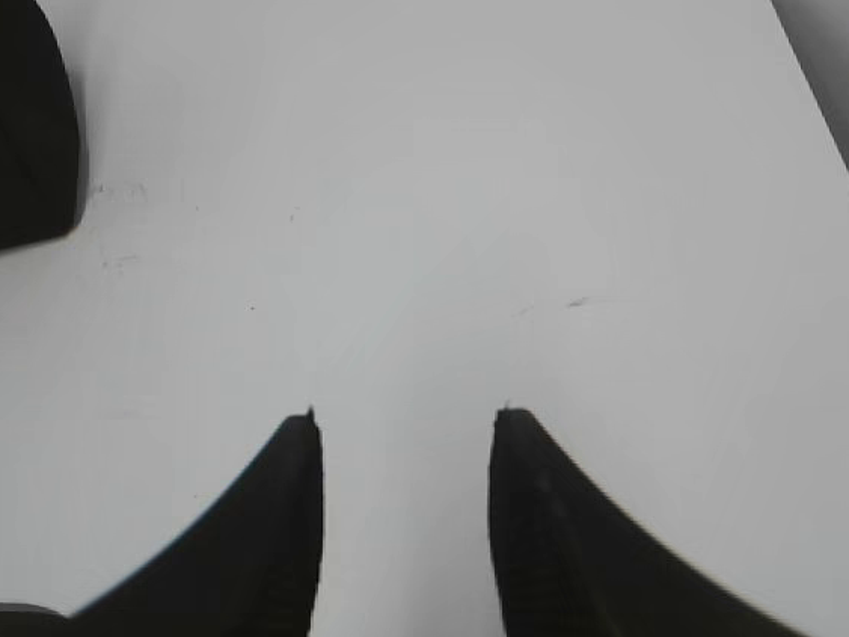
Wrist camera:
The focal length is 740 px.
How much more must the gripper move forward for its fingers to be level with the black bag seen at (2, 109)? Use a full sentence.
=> Along the tool axis, the black bag seen at (2, 109) sits beyond the tool tip by 27.8 cm.
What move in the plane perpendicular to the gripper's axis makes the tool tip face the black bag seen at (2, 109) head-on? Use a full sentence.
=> Getting the TCP in line with the black bag seen at (2, 109) takes 19.2 cm left and 1.6 cm up.
